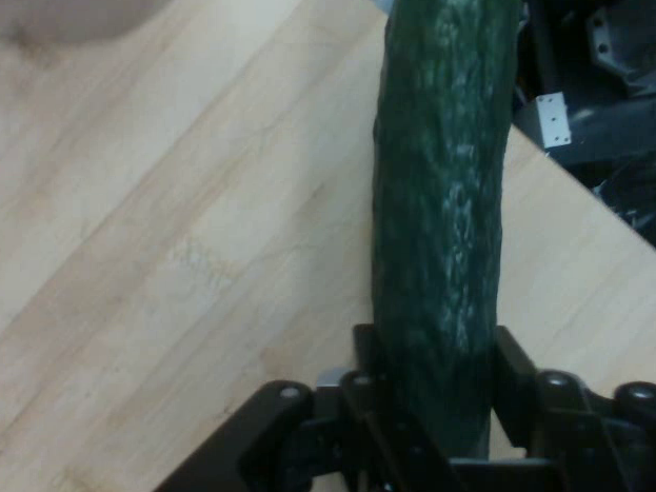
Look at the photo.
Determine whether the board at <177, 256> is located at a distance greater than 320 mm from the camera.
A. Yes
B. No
B
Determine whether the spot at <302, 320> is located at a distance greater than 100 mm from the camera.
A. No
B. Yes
B
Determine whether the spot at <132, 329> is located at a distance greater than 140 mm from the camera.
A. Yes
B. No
A
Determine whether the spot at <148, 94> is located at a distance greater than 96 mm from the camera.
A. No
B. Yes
B
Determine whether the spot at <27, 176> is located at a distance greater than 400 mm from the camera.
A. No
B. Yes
A
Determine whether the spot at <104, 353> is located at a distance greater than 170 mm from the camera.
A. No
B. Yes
B
